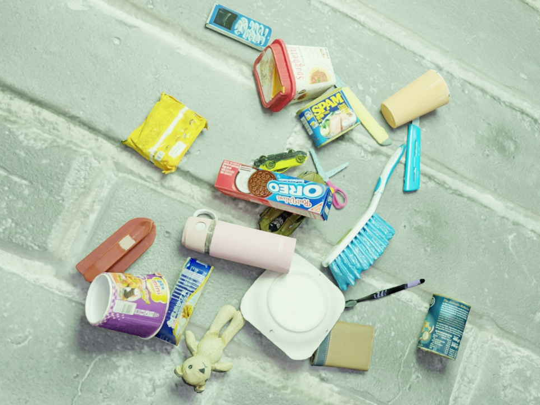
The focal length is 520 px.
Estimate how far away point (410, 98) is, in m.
1.009
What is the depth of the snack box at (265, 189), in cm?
92.9
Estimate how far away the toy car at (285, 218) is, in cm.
97.3
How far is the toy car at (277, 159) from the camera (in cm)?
98.5
